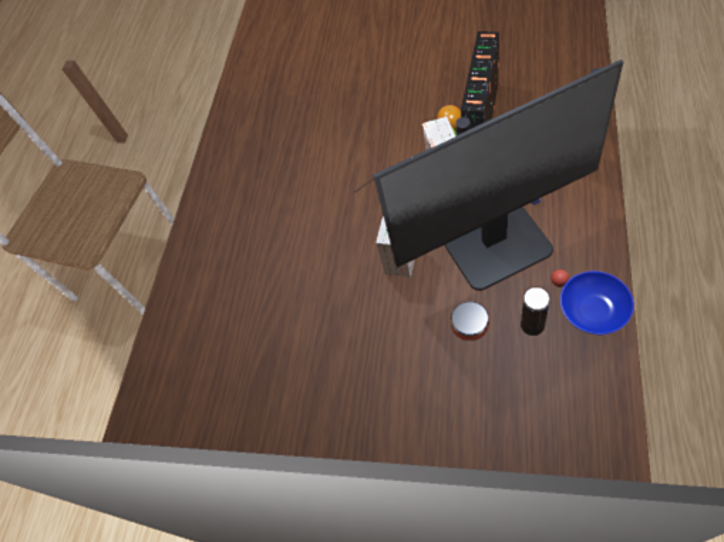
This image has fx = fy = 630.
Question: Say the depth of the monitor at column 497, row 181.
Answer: Roughly 1.27 metres

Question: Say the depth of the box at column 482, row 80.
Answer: Roughly 1.53 metres

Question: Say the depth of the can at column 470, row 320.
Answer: Roughly 1.38 metres

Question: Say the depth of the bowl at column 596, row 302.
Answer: Roughly 1.38 metres

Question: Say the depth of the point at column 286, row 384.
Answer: Roughly 1.42 metres

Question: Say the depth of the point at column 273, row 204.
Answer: Roughly 1.68 metres

